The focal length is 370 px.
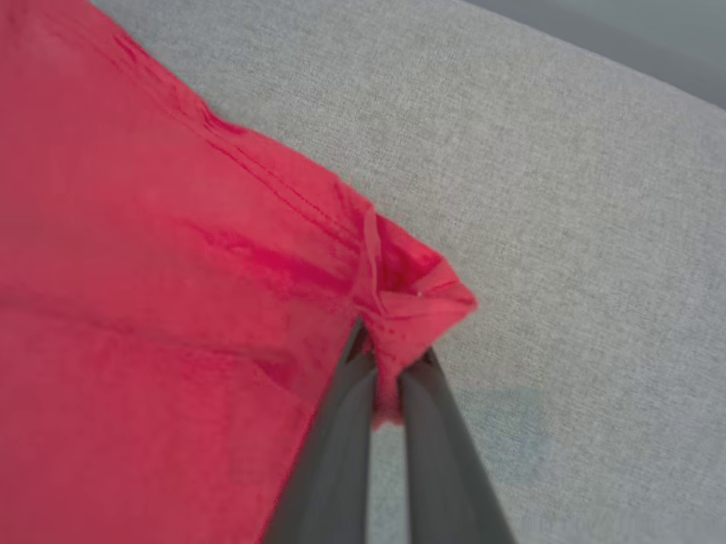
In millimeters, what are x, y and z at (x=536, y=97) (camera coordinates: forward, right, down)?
(193, 92, -93)

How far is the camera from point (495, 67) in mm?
195

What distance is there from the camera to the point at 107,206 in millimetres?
175

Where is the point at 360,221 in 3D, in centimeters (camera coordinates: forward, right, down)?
(17.3, -0.1, -2.4)

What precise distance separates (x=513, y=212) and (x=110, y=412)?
0.215m

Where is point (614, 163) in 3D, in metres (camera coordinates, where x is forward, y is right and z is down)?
(0.188, 0.131, -0.057)

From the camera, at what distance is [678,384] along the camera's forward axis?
17.5 centimetres

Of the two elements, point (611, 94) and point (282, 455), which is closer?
point (282, 455)

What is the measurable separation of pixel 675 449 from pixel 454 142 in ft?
0.616

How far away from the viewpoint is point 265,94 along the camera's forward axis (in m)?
0.187

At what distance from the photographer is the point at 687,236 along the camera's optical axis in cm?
18.3

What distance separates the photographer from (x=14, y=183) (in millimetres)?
178

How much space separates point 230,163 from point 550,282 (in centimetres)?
16.5

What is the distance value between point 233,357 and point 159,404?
0.040 meters

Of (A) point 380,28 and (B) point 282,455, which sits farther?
(A) point 380,28

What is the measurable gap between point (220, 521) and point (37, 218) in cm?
16.6

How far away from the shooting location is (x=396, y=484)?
0.565 feet

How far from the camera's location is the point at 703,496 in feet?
0.568

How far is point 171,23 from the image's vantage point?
191mm

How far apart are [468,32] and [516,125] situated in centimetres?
6.0
